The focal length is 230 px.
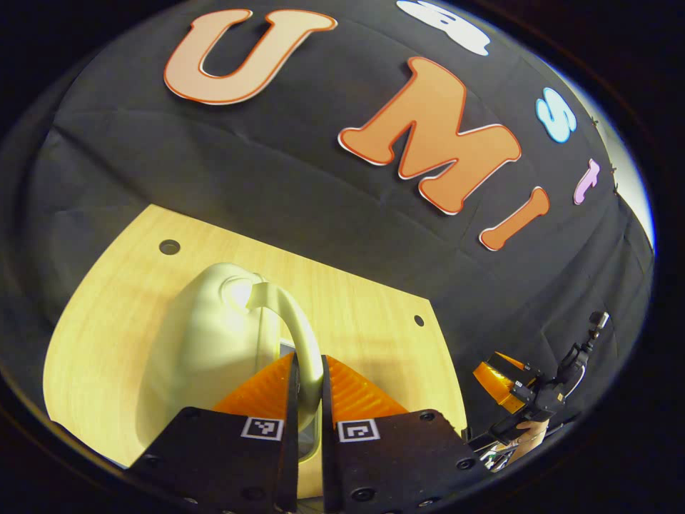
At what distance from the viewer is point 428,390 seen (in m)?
0.576

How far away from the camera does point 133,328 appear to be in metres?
0.285

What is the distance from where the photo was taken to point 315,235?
62.5 cm

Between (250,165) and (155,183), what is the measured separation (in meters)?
0.288

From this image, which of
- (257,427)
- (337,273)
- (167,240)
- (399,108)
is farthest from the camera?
(337,273)

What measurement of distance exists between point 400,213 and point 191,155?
522mm

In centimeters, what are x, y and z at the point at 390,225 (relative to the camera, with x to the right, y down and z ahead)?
(12.7, -9.2, 58.4)

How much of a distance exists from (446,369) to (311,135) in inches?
35.77

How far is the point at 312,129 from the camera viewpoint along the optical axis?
0.370 m

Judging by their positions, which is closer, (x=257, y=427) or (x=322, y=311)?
(x=257, y=427)

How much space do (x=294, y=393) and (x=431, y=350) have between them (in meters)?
0.784

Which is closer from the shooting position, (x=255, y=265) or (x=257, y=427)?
(x=257, y=427)

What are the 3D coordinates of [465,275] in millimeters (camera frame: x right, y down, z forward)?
(471, 74, 777)

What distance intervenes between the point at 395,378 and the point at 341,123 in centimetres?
71.7

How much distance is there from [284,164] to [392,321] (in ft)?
2.044

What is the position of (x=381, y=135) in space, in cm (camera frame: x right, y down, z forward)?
(8.3, -26.4, 37.9)

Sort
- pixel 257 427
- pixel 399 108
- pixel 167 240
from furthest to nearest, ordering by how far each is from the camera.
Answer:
pixel 167 240, pixel 399 108, pixel 257 427

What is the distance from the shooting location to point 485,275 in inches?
30.78

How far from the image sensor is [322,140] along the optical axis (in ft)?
1.292

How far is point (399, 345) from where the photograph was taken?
664 millimetres

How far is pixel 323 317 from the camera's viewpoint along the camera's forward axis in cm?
59.9

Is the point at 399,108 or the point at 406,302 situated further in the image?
the point at 406,302

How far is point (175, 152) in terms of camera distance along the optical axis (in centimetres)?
36.2
